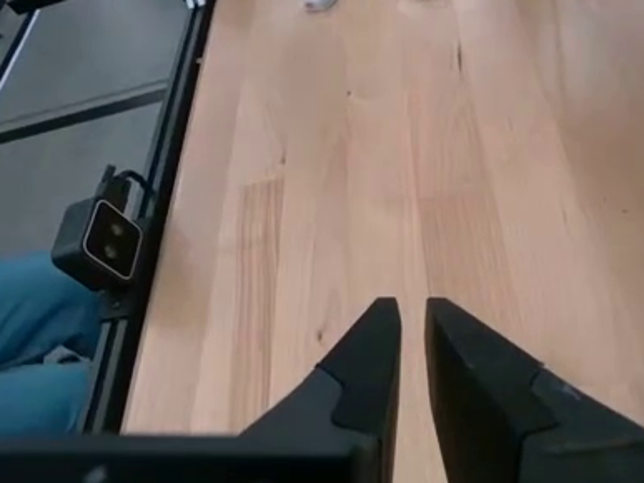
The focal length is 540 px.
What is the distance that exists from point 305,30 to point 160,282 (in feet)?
0.85

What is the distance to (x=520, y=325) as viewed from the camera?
275 mm

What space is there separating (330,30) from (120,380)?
32.5cm

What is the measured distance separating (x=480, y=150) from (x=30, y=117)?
2.26 meters

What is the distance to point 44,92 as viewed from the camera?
7.455 ft

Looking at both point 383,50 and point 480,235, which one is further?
point 383,50

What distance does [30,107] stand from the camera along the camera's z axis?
7.340ft

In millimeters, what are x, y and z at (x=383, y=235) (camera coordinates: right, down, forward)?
(39, -4, 335)

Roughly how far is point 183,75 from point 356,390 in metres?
0.49

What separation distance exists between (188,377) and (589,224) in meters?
0.25

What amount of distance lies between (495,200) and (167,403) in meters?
0.23

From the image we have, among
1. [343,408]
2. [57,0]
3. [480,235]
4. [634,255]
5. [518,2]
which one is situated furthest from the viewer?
[57,0]

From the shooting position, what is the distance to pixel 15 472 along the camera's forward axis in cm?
3.8

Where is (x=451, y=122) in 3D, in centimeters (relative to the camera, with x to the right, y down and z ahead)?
(9.0, -8.2, 36.7)

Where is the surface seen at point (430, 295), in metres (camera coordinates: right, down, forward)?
(0.061, 0.030, 0.302)

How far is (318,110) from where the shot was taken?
420 mm

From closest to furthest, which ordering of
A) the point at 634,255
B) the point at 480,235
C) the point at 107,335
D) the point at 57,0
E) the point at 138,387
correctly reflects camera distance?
the point at 634,255 < the point at 480,235 < the point at 138,387 < the point at 107,335 < the point at 57,0

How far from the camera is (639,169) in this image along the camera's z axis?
0.978 feet

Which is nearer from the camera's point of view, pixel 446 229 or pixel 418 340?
pixel 418 340

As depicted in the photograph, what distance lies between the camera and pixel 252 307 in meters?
0.34

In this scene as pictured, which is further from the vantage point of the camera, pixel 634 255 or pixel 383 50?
pixel 383 50

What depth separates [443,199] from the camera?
0.33 metres

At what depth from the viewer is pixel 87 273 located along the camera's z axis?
35.3 centimetres
